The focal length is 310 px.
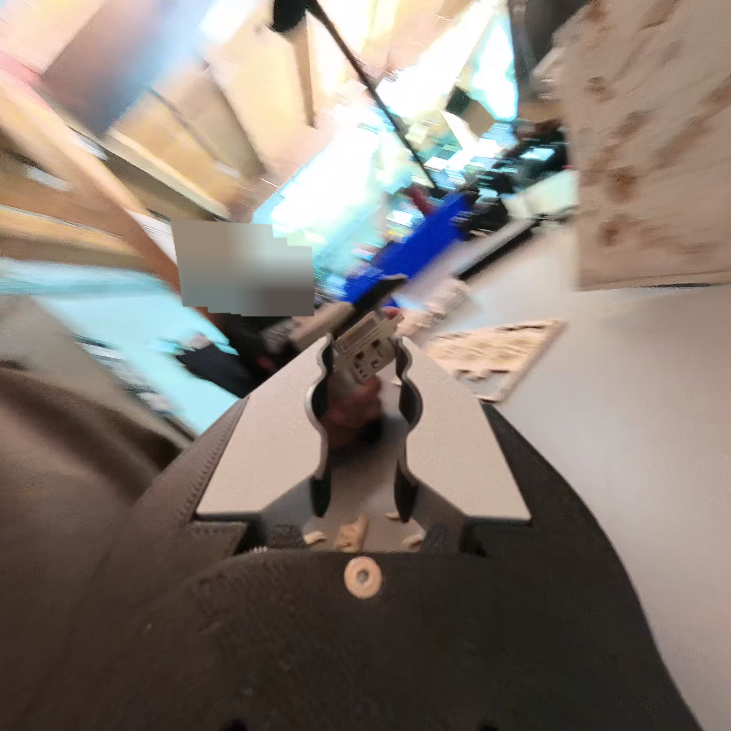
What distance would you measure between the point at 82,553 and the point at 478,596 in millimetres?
291

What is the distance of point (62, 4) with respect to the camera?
164.4cm

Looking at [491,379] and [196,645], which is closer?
[196,645]

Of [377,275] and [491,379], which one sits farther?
[377,275]

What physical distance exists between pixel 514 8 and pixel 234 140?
579.3cm

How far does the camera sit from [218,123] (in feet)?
13.589

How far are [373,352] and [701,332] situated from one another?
0.167 meters

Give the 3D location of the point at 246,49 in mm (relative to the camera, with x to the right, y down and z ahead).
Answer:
(-1360, -3599, 3495)

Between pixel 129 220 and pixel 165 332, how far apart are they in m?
3.768

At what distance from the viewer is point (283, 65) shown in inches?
162.53

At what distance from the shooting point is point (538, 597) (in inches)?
1.88

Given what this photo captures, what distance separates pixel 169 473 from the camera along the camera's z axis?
71 mm

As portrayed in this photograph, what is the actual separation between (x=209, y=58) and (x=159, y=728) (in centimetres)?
451.0

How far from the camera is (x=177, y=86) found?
10.624 ft

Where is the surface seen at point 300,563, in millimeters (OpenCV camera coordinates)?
(-11, 33, 52)

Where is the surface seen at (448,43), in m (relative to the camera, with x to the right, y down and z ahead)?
(1.287, -5.009, 4.767)

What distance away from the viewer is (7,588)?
0.589 feet

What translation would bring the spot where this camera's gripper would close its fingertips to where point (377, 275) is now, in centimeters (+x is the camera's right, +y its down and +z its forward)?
(2.5, -17.6, 49.2)

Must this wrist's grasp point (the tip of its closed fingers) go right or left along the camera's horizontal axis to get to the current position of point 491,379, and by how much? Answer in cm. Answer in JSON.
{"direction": "right", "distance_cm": 10.1}

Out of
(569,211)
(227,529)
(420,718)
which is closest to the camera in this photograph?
(420,718)

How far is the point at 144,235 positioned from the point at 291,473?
7.390ft

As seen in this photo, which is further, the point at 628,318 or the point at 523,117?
the point at 523,117

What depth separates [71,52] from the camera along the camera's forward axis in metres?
1.727

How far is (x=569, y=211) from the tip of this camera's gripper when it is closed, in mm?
426

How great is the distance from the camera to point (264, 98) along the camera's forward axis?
14.406 feet

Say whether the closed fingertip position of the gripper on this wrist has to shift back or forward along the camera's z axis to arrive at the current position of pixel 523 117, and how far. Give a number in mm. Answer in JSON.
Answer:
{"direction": "forward", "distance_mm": 149}

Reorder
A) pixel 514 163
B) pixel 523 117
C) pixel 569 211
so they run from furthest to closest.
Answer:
pixel 514 163, pixel 569 211, pixel 523 117
